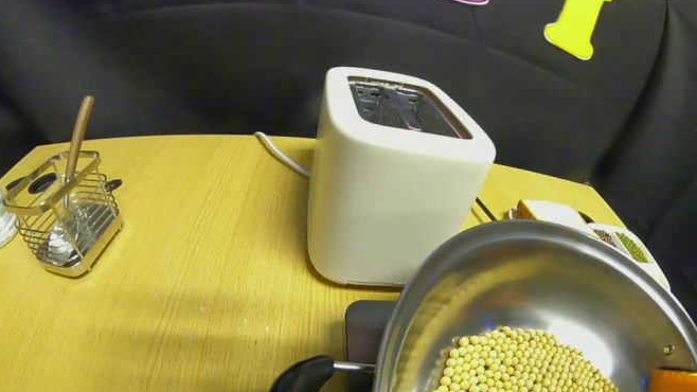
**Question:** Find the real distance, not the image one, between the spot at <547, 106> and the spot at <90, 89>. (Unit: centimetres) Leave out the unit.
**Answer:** 92.6

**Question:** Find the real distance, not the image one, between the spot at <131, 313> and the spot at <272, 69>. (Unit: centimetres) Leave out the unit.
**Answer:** 48.4

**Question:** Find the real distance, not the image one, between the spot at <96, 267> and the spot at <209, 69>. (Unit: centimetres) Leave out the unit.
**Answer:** 42.3

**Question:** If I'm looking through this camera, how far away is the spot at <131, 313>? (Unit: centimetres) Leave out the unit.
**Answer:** 24.0

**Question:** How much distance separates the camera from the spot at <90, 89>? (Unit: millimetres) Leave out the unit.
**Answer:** 485

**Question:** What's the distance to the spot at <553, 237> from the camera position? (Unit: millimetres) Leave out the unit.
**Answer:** 206

